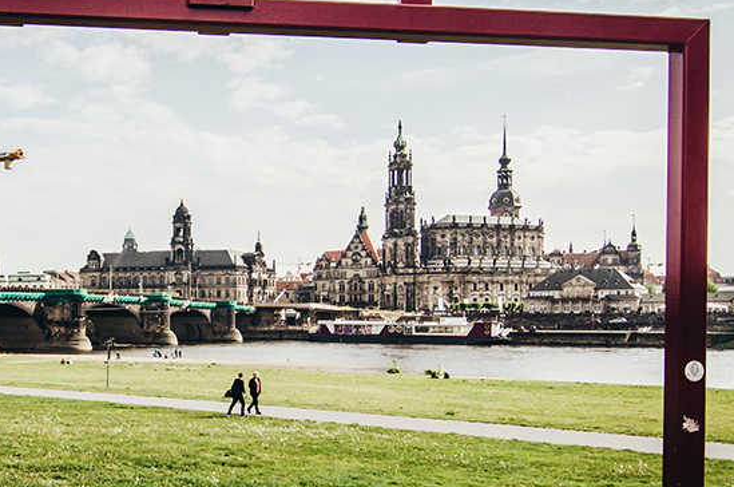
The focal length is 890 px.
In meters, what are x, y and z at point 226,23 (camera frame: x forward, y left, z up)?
(3.78, 0.60, 0.93)

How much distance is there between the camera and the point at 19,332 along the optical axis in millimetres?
73184

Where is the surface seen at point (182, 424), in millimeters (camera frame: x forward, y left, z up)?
(16947, 3613, -3546)

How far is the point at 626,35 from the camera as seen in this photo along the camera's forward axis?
4317 mm

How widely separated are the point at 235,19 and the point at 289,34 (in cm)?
28

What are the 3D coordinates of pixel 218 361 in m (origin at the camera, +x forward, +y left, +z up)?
(46.48, 7.93, -6.28)

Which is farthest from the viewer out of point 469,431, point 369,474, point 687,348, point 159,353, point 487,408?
point 159,353

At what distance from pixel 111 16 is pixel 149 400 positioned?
64.2ft

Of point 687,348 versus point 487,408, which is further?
point 487,408

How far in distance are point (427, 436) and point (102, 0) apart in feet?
45.7

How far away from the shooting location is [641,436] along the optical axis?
58.7 feet

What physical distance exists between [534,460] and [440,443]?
6.57 ft

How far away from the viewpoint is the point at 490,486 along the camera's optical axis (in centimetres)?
1196

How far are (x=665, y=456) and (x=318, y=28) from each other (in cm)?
244

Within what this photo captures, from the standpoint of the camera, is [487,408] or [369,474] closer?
[369,474]

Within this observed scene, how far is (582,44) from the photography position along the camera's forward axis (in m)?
4.33

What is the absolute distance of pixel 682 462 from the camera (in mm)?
4314

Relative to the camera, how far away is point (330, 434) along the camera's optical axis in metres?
16.7

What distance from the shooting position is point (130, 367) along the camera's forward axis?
3805 cm

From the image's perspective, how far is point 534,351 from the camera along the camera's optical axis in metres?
81.7

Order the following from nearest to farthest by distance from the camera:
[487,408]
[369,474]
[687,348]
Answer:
[687,348] → [369,474] → [487,408]

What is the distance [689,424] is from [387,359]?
60.6m

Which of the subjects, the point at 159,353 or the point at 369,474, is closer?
the point at 369,474
